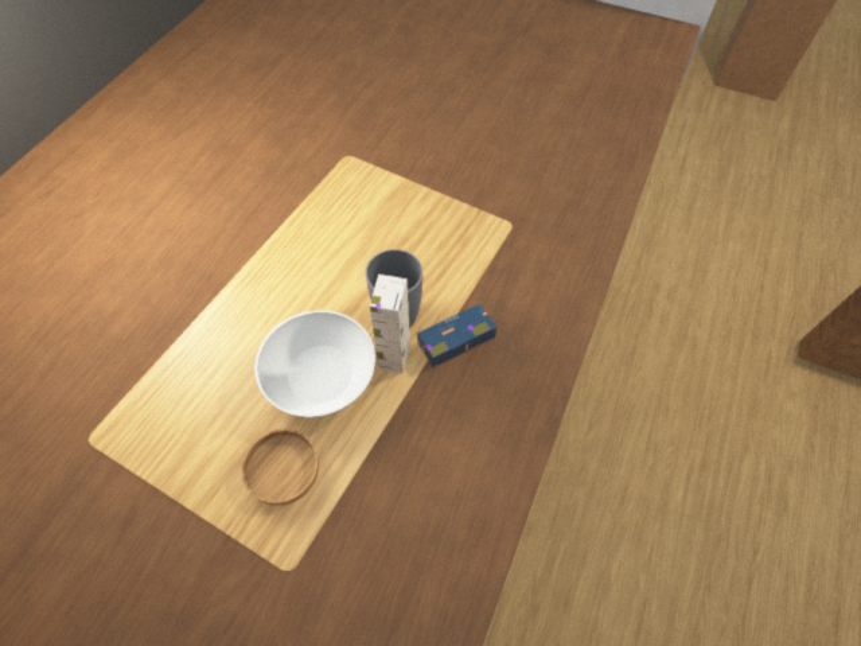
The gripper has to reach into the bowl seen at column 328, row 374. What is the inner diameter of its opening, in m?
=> 0.158 metres
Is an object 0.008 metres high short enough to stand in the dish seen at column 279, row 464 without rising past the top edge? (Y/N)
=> Y
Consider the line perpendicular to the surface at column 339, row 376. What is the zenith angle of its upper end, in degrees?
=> 0°
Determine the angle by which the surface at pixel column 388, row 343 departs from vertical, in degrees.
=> 0°
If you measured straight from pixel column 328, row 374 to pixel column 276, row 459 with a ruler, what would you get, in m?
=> 0.137 metres
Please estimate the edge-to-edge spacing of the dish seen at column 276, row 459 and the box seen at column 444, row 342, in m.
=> 0.198 metres
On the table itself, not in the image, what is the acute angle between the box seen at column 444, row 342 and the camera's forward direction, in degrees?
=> 60°
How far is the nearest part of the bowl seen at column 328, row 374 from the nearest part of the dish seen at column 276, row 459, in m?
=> 0.020 metres
